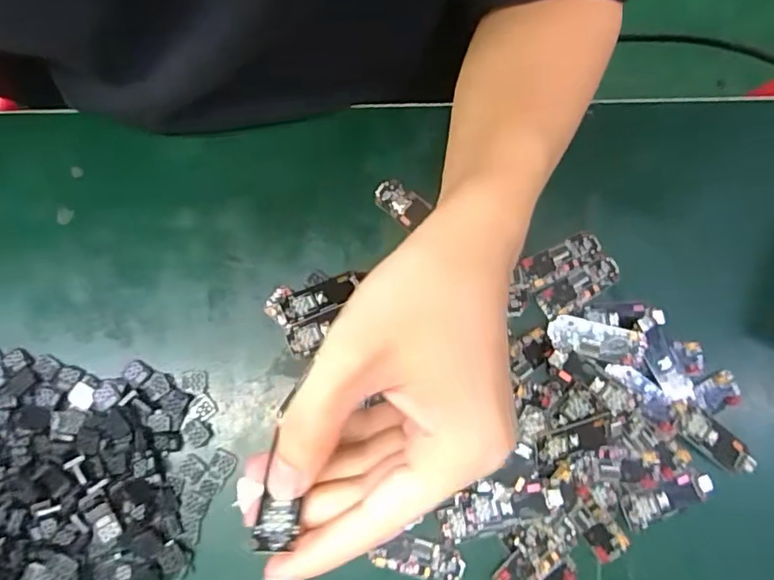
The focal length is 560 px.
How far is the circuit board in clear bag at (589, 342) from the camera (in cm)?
31.1
